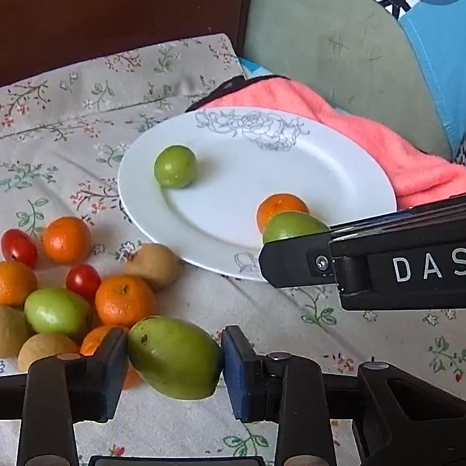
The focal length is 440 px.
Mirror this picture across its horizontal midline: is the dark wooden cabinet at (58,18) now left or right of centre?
Left.
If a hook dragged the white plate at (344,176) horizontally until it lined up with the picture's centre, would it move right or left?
Left.
